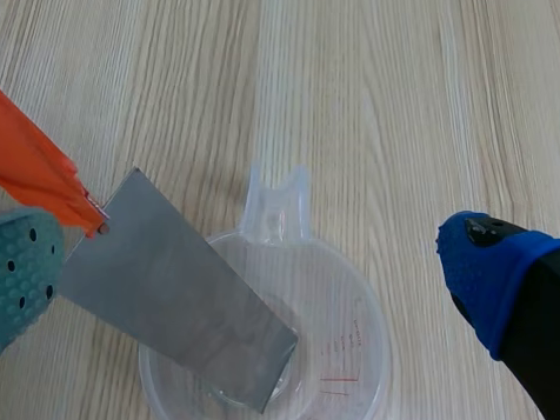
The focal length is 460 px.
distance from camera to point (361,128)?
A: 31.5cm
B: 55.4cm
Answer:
A: 31.5cm
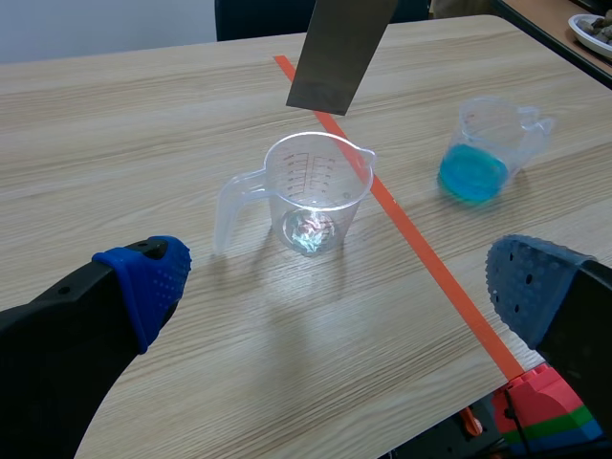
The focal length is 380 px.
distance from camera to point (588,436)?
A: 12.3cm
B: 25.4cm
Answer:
B: 25.4cm
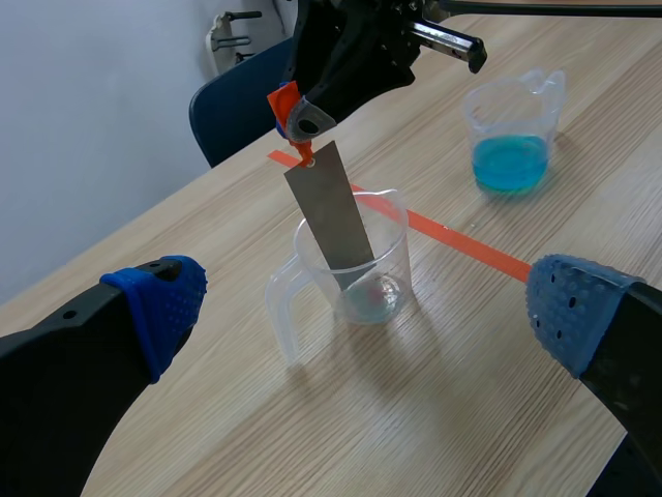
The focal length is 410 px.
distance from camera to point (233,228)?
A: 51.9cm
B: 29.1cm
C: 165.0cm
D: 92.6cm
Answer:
A: 51.9cm
